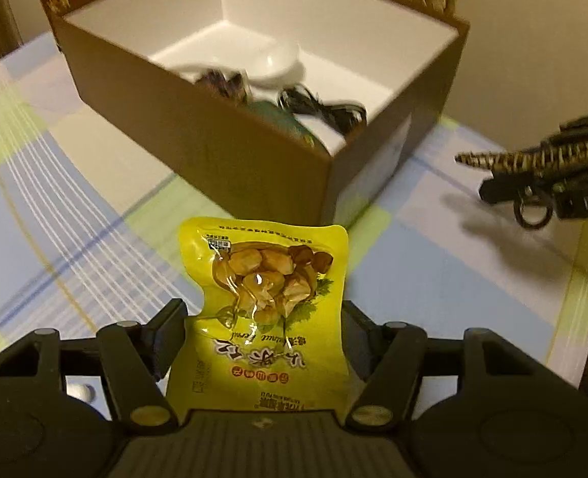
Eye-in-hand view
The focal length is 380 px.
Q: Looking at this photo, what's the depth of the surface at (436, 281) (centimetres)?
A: 27.2
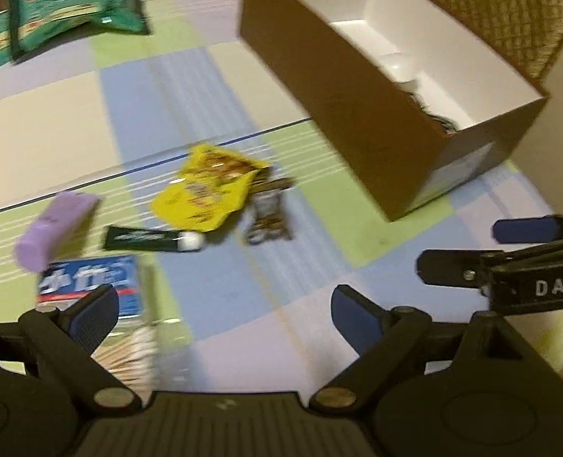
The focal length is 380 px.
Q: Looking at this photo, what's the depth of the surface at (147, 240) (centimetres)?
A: 28.7
